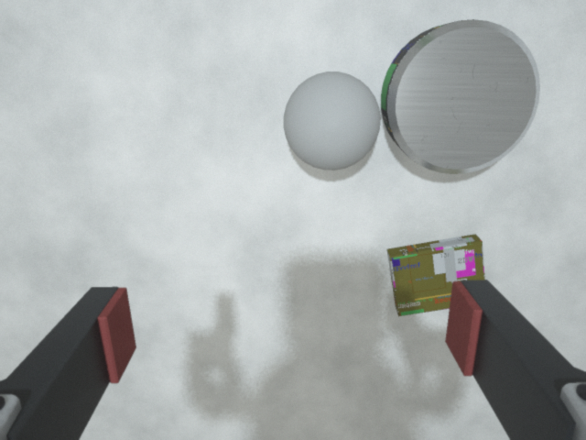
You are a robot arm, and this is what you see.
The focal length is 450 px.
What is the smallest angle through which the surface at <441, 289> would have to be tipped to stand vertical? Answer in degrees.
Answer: 90
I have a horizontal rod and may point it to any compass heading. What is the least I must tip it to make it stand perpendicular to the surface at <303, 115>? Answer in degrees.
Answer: 51
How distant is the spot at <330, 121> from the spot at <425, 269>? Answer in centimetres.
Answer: 13.4
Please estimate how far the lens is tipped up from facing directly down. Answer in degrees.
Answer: 20
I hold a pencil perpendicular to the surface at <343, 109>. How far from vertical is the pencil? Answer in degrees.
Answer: 23
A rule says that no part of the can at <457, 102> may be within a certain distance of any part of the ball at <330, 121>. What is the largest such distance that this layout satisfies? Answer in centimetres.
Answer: 0.4
